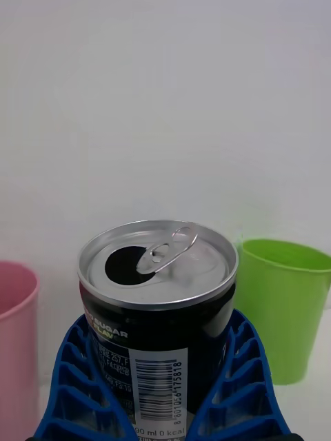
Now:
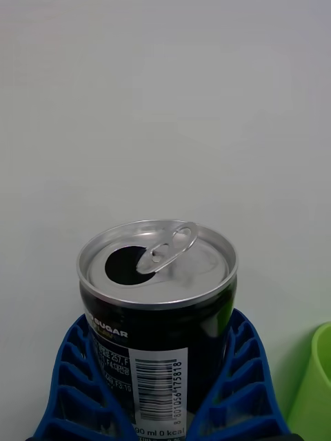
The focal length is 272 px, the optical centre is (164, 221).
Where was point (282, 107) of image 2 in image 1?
[213, 119]
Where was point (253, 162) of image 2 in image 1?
[203, 142]
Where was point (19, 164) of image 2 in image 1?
[112, 137]
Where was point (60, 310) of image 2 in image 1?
[120, 207]
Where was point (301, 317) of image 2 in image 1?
[235, 230]
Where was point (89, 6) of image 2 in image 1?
[140, 81]
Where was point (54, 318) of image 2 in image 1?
[118, 211]
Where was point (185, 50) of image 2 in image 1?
[174, 97]
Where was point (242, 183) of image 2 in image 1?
[199, 152]
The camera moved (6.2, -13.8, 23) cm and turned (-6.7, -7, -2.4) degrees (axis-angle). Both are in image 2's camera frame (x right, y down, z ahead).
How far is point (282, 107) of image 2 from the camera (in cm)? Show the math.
Match in image 1: (213, 119)
Lens distortion: small
Without the rotation = (213, 119) rotated by (6.7, 7, 2.4) degrees = (257, 80)
Shift in y = 80 - 107 = -27 px
Pixels from centre = 80 - 221 = -141 px
Depth = (focal length * move down - pixels from centre * move ahead) / shift = (272 * (-13.8) - (-141) * 23) / (-27) = (-3753.6 - (-3243)) / (-27) = -510.6 / (-27) = 18.9 cm
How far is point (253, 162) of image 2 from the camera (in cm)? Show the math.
Match in image 1: (203, 142)
Lens distortion: small
Without the rotation = (203, 142) rotated by (6.7, 7, 2.4) degrees = (244, 106)
Shift in y = 106 - 162 = -56 px
Pixels from centre = 106 - 221 = -115 px
Depth = (focal length * move down - pixels from centre * move ahead) / shift = (272 * (-13.8) - (-115) * 23) / (-56) = (-3753.6 - (-2645)) / (-56) = -1108.6 / (-56) = 19.8 cm
